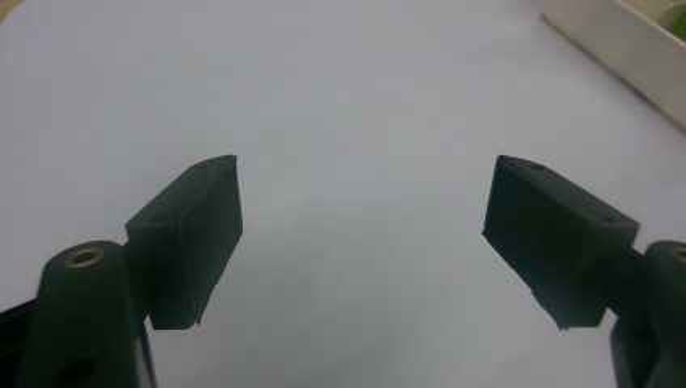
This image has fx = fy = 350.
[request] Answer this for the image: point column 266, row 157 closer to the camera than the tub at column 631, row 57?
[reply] Yes
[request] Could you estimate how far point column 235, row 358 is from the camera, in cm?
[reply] 15.8 cm.
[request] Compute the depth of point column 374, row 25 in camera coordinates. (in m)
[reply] Close to 0.330 m.
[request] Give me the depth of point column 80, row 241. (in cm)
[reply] Approximately 17.8 cm.
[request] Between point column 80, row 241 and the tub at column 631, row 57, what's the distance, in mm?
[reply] Around 435 mm, point to point.
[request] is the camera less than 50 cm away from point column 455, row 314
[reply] Yes
